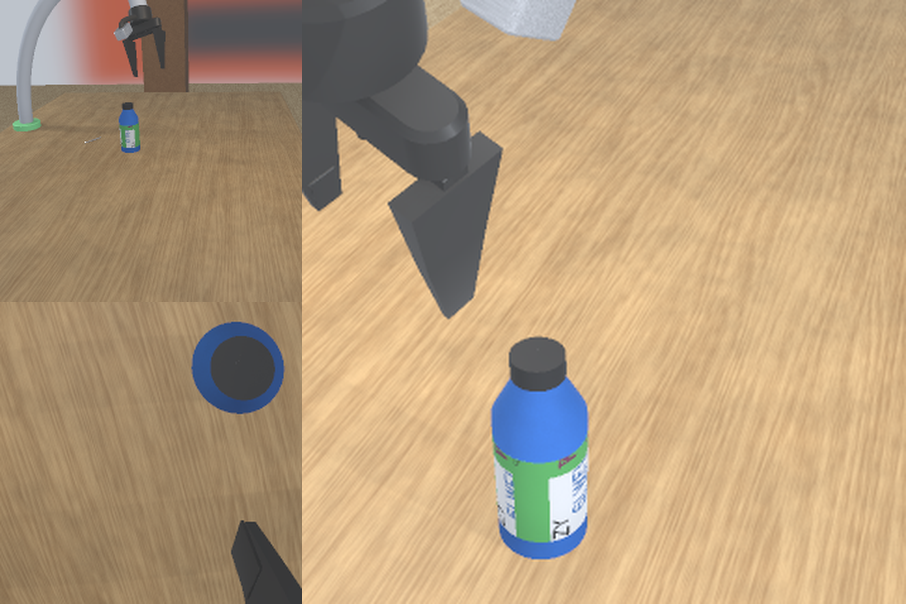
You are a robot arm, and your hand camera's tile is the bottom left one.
Prompt: Please determine how far apart the spot at pixel (231, 566) and the bottle near (237, 367) are. Report lengths in cm.
Response: about 22.4 cm

Prompt: Which one's further back, the bottle near (237, 367) or the spot at pixel (231, 576)?
Response: the spot at pixel (231, 576)

Prompt: Give me the range from the camera to the spot at pixel (243, 338). Report lengths in cm.
Response: about 15.8 cm

